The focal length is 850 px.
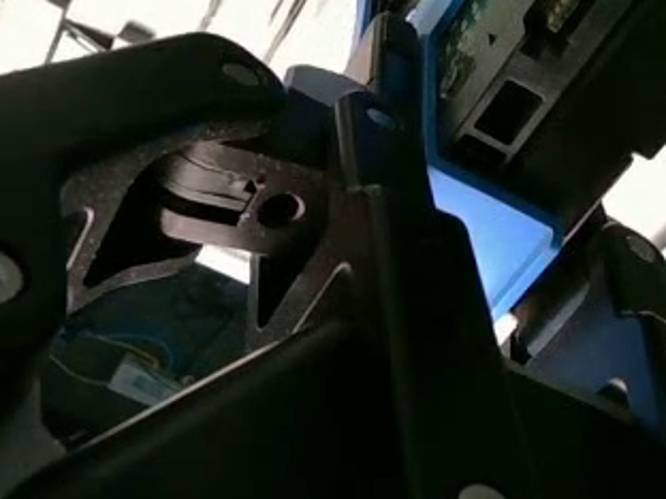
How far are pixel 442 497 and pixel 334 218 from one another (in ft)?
0.15

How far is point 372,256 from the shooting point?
90mm

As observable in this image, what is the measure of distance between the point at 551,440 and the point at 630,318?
1.19 inches

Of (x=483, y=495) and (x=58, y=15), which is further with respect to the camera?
(x=58, y=15)

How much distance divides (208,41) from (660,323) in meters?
0.07

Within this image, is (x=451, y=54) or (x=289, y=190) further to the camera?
(x=451, y=54)

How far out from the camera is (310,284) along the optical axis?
0.11 metres

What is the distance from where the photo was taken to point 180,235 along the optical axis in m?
0.12

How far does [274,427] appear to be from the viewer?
0.07 metres

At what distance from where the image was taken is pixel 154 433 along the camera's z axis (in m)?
0.07

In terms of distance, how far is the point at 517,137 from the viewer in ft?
0.42

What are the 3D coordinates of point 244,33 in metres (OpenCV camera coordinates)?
(-0.047, -0.117, 0.451)

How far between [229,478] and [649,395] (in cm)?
5.2

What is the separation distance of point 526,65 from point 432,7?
4.4cm

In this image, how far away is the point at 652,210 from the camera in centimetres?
50.7

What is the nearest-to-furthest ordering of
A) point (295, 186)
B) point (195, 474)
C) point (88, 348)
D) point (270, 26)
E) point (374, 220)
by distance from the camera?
1. point (195, 474)
2. point (374, 220)
3. point (295, 186)
4. point (270, 26)
5. point (88, 348)

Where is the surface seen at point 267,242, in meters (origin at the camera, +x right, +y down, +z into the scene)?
(-0.009, -0.001, 0.118)

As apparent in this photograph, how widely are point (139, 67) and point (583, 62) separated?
2.45 inches

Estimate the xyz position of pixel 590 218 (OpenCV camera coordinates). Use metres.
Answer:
(0.042, -0.005, 0.135)

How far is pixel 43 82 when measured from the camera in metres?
0.09

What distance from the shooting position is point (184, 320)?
1754 millimetres

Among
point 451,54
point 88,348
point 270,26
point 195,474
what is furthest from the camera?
point 88,348

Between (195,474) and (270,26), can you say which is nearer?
(195,474)
